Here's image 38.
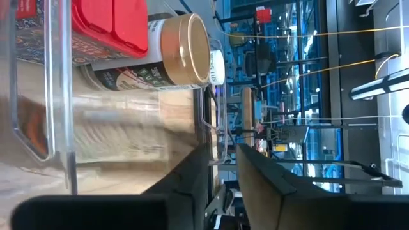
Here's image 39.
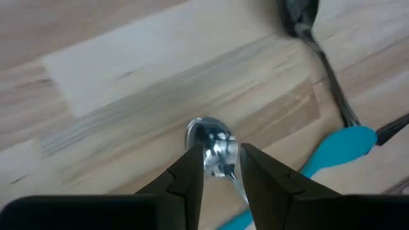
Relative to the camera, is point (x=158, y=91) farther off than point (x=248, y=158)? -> Yes
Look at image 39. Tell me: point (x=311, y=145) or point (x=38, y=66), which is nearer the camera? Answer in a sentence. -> Between point (x=311, y=145) and point (x=38, y=66), the one more in the foreground is point (x=38, y=66).
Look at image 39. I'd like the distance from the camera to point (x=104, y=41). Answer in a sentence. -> The range from the camera to point (x=104, y=41) is 14.3 cm.
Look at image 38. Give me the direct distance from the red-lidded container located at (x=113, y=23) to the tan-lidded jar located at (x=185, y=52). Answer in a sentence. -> The actual distance between the red-lidded container located at (x=113, y=23) and the tan-lidded jar located at (x=185, y=52) is close to 5.7 cm.
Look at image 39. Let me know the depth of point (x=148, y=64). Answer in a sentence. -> Point (x=148, y=64) has a depth from the camera of 15.2 cm.
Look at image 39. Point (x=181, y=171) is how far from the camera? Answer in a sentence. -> Measured from the camera, point (x=181, y=171) is 7.2 cm away.
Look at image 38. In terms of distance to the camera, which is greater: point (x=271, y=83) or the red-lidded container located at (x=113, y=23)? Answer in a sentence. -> Given point (x=271, y=83) and the red-lidded container located at (x=113, y=23), the farther one from the lens is point (x=271, y=83).
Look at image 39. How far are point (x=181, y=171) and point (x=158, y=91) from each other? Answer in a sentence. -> Point (x=181, y=171) and point (x=158, y=91) are 9.7 cm apart.
